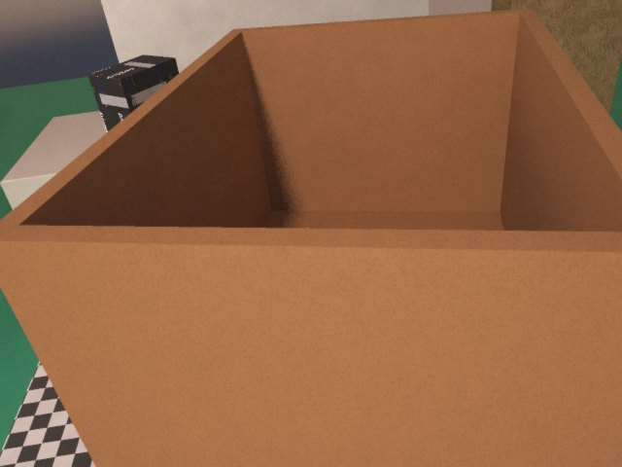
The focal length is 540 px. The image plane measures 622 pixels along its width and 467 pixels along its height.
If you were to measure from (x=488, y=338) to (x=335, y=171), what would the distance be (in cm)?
42.5

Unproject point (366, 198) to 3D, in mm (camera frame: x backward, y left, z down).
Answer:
(-646, -67, -41)

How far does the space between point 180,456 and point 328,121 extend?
1.285ft

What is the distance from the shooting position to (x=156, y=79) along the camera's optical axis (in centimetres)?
71.6

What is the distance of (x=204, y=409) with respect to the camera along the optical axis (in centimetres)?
29.0

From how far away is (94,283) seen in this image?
0.825ft

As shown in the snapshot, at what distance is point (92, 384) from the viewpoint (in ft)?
0.971

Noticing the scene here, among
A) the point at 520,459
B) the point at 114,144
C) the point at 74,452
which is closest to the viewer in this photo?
the point at 520,459

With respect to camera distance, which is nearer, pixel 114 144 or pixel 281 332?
pixel 281 332

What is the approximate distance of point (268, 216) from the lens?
66.8 cm

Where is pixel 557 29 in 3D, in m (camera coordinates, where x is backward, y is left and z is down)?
(-2.323, -1.058, -0.874)

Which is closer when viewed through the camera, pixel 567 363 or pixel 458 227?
pixel 567 363

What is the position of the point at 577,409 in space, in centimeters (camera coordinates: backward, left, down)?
(-24.0, -11.8, 7.8)

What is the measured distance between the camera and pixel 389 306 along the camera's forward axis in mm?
227

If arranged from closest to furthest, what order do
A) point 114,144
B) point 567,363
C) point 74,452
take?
1. point 567,363
2. point 114,144
3. point 74,452

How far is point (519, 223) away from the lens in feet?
1.612

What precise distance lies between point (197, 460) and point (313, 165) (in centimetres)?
38.7

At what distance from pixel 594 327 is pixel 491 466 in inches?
4.01

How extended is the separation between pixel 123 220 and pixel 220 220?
0.166 metres

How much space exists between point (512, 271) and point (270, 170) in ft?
1.535

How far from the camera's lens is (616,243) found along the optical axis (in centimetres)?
19.8

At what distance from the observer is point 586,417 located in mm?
242
